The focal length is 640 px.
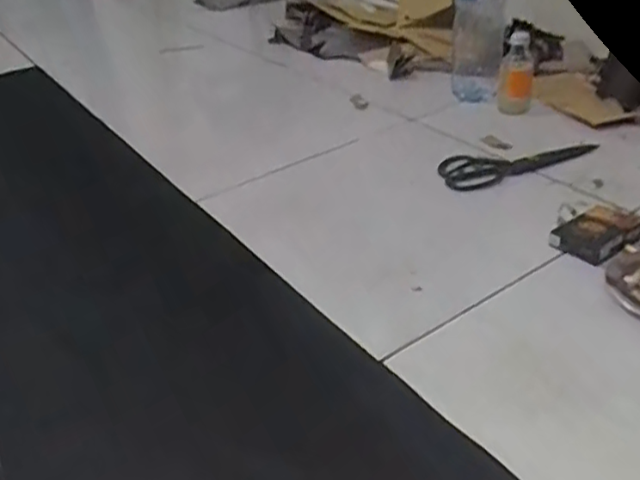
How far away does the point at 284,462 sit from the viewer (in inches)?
22.97

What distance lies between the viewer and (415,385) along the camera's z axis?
58.3 cm

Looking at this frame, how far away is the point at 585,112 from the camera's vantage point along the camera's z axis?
110.0 cm

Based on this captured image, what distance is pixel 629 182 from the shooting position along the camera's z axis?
840 mm

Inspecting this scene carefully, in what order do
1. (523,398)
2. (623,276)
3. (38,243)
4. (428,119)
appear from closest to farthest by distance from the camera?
(523,398)
(623,276)
(428,119)
(38,243)

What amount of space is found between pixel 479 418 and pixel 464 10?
2.286 feet

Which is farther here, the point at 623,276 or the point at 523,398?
the point at 623,276

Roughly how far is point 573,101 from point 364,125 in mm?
376

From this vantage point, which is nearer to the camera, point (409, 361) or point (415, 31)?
point (409, 361)

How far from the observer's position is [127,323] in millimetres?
766

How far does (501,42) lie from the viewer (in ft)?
3.44

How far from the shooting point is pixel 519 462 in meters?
0.51

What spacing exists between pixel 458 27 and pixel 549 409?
0.69 meters

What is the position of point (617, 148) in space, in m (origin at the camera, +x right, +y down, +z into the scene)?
(0.423, -0.130, 0.908)

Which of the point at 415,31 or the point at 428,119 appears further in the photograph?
the point at 415,31

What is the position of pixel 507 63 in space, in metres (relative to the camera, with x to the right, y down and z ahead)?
(0.302, -0.284, 1.023)

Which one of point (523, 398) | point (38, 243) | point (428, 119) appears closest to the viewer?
point (523, 398)

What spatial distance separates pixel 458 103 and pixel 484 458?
719mm

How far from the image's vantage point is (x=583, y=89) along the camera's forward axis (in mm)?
1127

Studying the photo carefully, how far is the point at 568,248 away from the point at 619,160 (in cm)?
24.8

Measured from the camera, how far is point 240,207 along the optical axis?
93.8 cm

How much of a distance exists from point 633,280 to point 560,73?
625 mm

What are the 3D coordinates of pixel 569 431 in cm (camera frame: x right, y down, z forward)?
(20.5, 15.8, 52.7)
